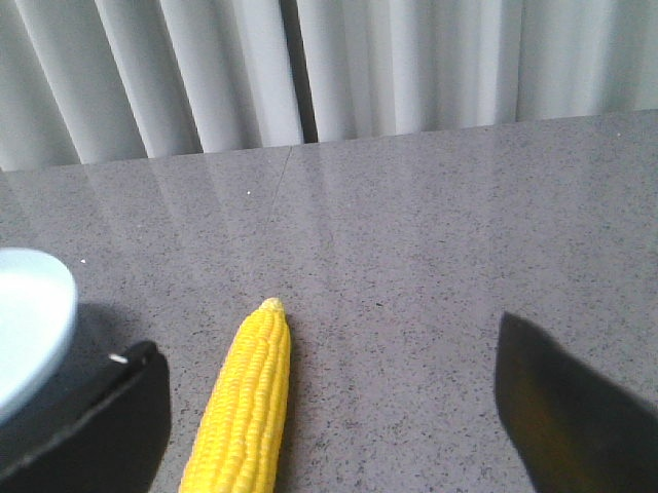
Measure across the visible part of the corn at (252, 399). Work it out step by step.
Actual size ≈ 4.7 cm
Endpoints: (212, 392), (286, 405)
Size in the image = √((286 − 212)² + (405 − 392)²) = 75 px
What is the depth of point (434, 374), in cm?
35.6
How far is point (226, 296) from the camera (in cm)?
46.1
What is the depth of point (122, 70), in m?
0.689
